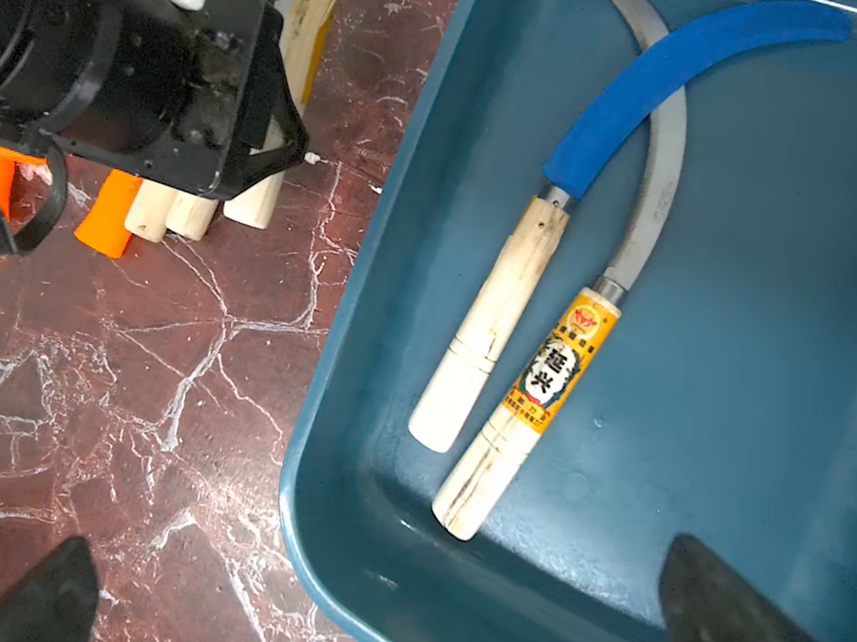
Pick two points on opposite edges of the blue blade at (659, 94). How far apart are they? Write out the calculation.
Real size ≈ 15.1 cm
Opposite edges: (546, 163), (814, 2)
Apparent size = √((814 - 546)² + (163 - 2)²) = 313 px
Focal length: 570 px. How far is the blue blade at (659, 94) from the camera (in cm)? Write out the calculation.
Distance from the camera = focal length · real size / apparent size = 570 · 15.1 / 313 = 27.5 cm
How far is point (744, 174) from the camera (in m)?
0.282
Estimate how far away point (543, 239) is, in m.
0.279
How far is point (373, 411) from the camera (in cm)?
29.9
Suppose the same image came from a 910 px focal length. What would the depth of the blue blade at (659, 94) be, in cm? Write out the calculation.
Distance from the camera = focal length · real size / apparent size = 910 · 15.1 / 313 = 43.9 cm
